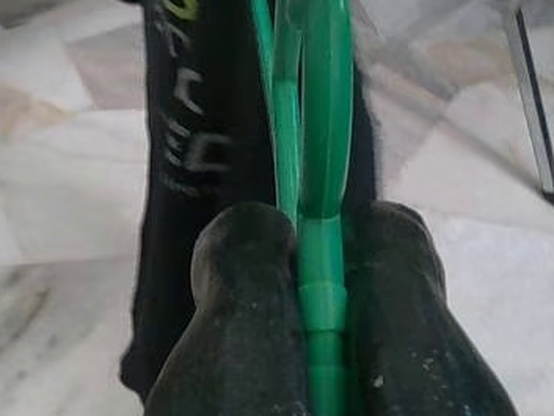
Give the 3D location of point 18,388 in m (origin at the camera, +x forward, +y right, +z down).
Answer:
(0.794, -0.334, 0.233)

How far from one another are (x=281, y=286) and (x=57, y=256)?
905 mm

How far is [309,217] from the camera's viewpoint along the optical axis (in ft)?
0.279

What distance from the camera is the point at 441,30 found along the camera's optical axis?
129.2 cm

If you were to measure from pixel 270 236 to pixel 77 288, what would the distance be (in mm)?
859

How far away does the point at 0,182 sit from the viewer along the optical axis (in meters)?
0.993

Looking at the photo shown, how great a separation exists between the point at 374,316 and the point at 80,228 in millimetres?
931

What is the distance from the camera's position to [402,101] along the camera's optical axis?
1.150m

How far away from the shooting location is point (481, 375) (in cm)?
6.3

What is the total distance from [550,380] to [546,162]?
1.119 feet

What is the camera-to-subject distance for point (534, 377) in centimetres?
83.6

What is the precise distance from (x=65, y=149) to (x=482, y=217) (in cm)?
68.8

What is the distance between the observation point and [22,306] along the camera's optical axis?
864 millimetres

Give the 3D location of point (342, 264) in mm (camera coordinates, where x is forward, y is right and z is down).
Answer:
(80, 8, 7)

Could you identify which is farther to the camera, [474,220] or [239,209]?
[474,220]

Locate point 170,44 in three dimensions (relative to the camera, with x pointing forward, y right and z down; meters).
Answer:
(0.324, -0.055, -0.084)

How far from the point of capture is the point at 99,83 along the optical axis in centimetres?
114.8

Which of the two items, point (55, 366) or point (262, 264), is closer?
point (262, 264)

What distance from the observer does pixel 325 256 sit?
0.079 m

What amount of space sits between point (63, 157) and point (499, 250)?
2.328ft
